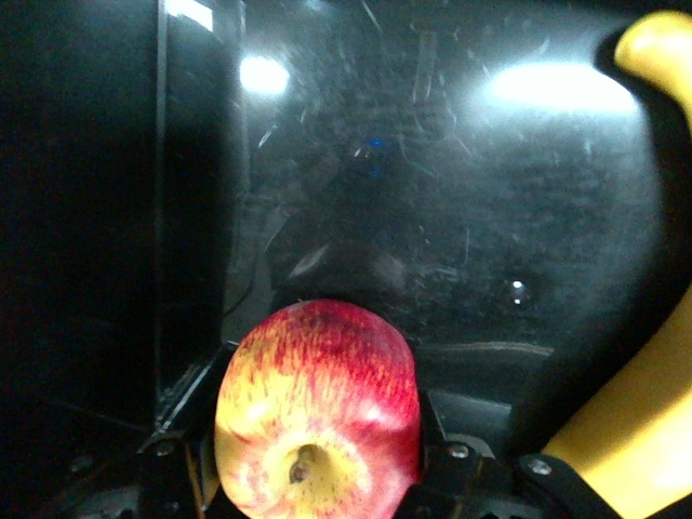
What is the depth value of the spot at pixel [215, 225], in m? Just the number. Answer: 0.172
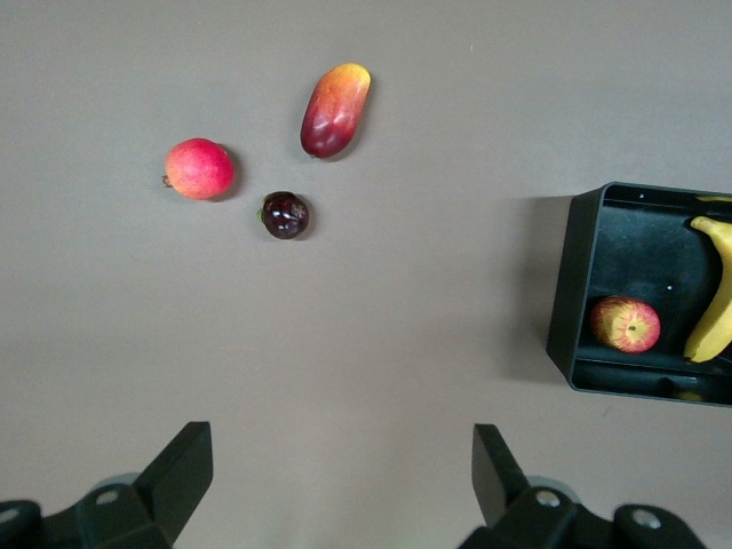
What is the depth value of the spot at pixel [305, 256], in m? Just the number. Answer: 0.604
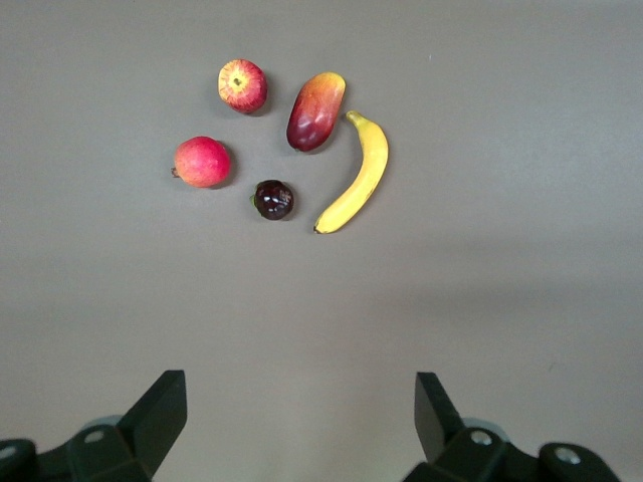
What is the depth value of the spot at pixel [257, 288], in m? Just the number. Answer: 0.641
